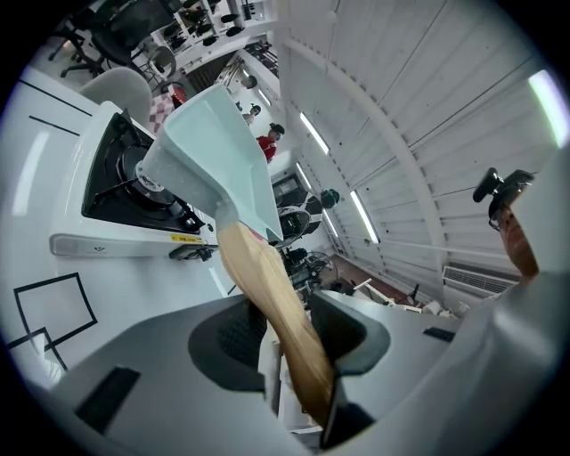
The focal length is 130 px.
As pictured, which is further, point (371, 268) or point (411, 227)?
point (371, 268)

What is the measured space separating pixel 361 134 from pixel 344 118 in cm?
50.7

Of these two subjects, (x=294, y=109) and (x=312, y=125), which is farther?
(x=294, y=109)

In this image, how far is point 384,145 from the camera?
5.405ft

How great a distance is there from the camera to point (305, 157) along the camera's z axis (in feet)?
16.027

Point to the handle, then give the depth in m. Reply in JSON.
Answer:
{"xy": [267, 289], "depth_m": 0.086}

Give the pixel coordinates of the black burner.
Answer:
(115,182)

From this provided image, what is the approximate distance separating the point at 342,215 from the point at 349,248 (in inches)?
51.72

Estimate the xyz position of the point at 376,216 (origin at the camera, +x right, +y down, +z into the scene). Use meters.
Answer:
(2.072, -0.235, 2.781)

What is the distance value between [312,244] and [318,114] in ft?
13.289

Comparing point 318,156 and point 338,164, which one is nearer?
point 338,164

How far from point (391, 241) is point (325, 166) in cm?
281.5

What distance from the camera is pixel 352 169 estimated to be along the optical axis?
9.245ft

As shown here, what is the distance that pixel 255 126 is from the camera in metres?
4.380

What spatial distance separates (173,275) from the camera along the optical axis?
22.3 centimetres

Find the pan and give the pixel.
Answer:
(214, 134)

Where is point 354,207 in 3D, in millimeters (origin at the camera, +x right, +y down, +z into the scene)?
(1883, -560, 3523)

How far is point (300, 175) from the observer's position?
5001 millimetres

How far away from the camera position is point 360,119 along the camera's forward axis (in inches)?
69.41

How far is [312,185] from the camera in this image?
16.074ft
